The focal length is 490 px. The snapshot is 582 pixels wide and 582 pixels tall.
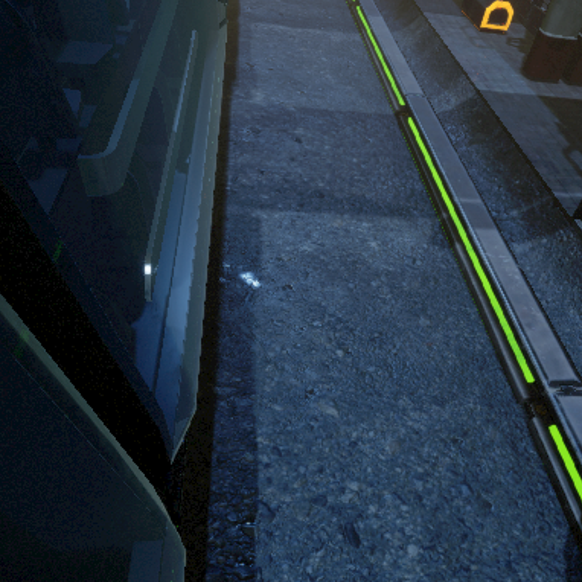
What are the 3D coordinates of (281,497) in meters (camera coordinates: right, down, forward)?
(-0.12, 2.67, 6.10)

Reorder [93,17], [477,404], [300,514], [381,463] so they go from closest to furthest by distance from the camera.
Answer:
1. [93,17]
2. [300,514]
3. [381,463]
4. [477,404]

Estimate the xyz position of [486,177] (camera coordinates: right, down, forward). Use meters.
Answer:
(4.83, -2.75, 11.88)

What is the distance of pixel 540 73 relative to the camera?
47.7 feet

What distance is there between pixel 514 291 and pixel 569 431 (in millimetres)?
2785

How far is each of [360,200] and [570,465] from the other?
23.1 ft

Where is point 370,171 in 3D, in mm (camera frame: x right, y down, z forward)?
(2018, -2913, 12242)

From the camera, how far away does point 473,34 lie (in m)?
17.4

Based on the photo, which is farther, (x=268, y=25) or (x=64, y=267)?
(x=268, y=25)

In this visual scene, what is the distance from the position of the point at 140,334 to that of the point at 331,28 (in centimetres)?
1853

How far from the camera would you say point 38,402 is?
1.74 metres

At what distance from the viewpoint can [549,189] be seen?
10247 millimetres

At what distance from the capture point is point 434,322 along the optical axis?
8602mm

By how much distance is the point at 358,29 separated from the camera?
19863mm

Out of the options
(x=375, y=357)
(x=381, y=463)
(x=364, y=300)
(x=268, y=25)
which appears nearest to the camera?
(x=381, y=463)

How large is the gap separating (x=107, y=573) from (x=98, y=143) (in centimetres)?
583

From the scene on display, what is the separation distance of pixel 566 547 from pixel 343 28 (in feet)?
64.3

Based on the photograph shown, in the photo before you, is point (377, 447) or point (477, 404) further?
point (477, 404)

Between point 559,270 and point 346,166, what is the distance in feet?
18.4

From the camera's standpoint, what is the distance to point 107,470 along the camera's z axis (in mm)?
2105

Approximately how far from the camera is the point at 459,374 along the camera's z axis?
25.5 ft

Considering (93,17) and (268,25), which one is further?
(268,25)

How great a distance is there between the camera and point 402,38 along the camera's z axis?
61.8 feet
